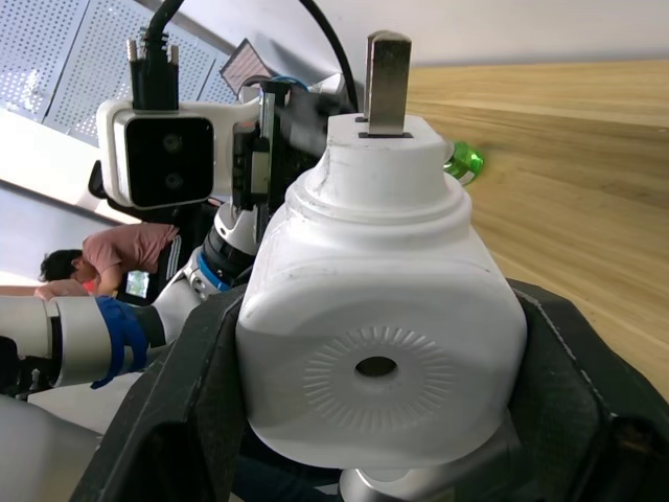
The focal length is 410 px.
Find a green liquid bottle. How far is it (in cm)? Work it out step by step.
Pixel: (463, 166)
Endpoints: (452, 155), (478, 174)
Apparent size = √((478 - 452)² + (174 - 155)²) = 32 px
Real size ≈ 3.6 cm
Distance from the camera = focal length × real size / apparent size = 410 × 3.6 / 32 = 46.1 cm
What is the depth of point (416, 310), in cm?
7.1
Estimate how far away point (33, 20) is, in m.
1.055
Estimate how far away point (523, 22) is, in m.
0.400
